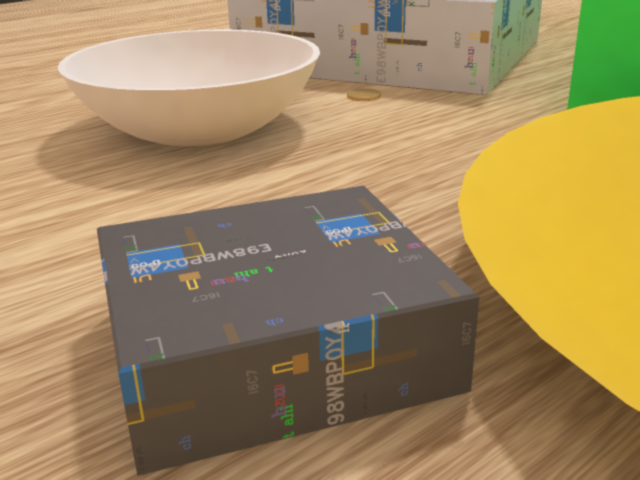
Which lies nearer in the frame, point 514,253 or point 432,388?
point 432,388

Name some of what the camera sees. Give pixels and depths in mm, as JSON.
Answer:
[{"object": "bowl", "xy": [191, 68], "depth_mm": 397}]

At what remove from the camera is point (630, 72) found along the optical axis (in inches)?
13.60

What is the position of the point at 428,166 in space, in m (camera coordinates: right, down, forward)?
(0.046, -0.031, 0.309)

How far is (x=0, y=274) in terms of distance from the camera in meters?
0.234

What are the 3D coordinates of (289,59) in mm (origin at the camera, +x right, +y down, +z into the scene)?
(-16, -93, 377)

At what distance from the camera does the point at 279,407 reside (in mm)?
158

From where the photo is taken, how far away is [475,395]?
0.175 meters

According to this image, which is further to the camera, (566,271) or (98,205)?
(98,205)

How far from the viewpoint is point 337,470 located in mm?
155

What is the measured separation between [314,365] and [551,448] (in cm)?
5.5

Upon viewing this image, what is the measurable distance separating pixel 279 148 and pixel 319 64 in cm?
12.1

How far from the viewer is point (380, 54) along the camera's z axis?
416 millimetres

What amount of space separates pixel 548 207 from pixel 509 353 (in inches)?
2.56

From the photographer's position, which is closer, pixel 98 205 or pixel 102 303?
pixel 102 303

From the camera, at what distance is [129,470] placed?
15.6 centimetres

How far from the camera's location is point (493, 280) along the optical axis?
0.174 meters

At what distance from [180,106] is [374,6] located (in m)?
0.157
